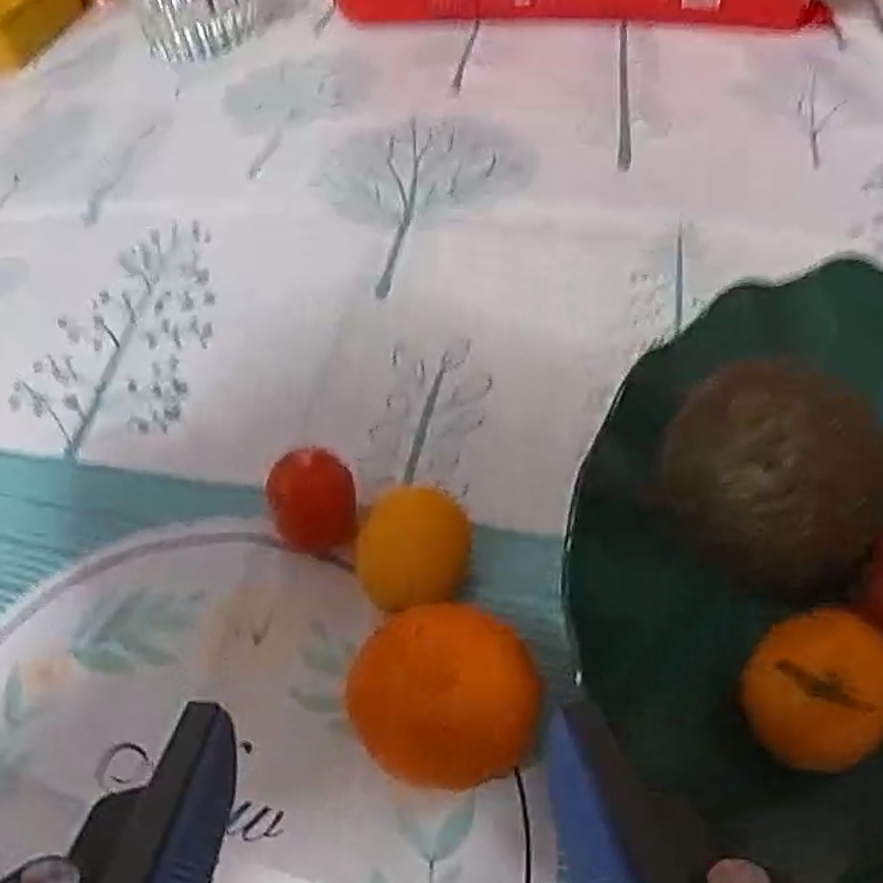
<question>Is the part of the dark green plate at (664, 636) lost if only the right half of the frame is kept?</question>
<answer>No.</answer>
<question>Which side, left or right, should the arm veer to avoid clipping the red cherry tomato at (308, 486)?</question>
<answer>Right.</answer>
